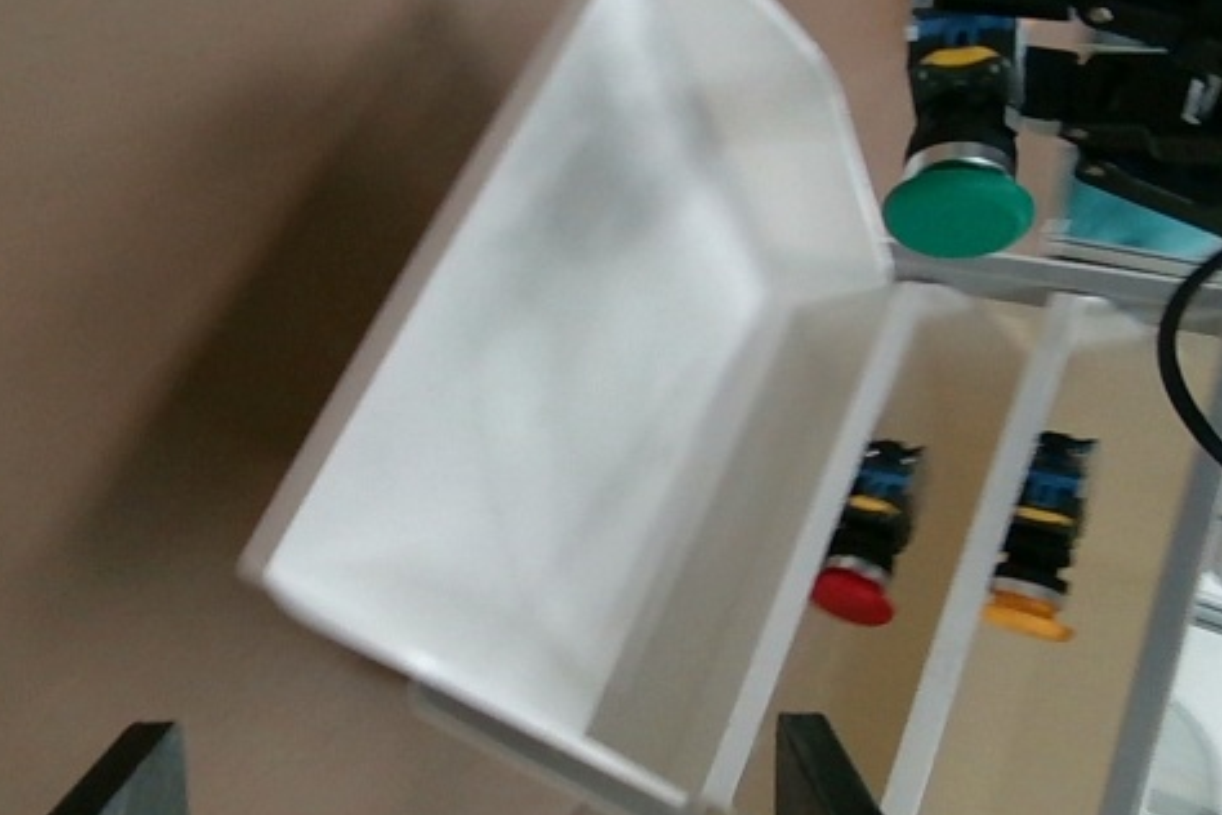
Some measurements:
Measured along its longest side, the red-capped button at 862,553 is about 3.2 inches.
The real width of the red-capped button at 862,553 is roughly 1.1 inches.
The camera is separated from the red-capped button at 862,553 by 16.6 inches.
